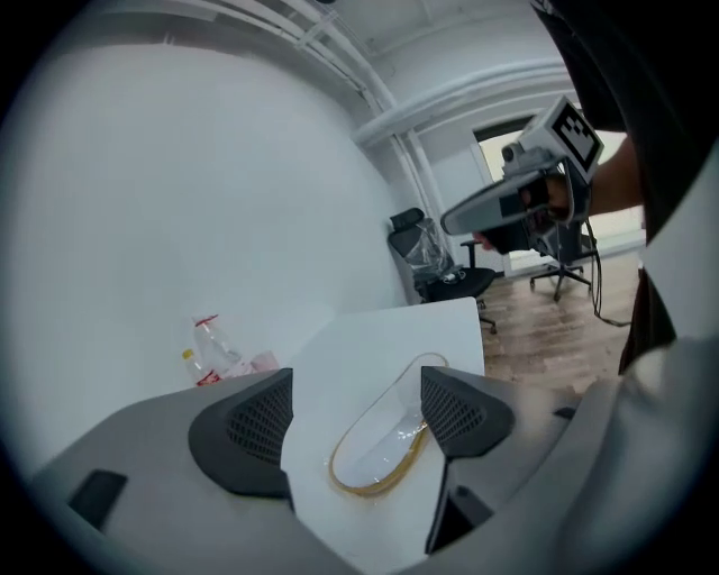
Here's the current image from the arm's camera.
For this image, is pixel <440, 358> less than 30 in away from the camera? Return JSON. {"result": true}
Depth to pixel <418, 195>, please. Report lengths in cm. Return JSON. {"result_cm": 163.7}
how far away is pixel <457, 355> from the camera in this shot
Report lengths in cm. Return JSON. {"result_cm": 31.8}
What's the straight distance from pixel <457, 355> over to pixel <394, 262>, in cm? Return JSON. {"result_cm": 128.5}
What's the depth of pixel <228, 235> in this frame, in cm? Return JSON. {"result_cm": 46.1}
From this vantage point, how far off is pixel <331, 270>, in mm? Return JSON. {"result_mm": 848}
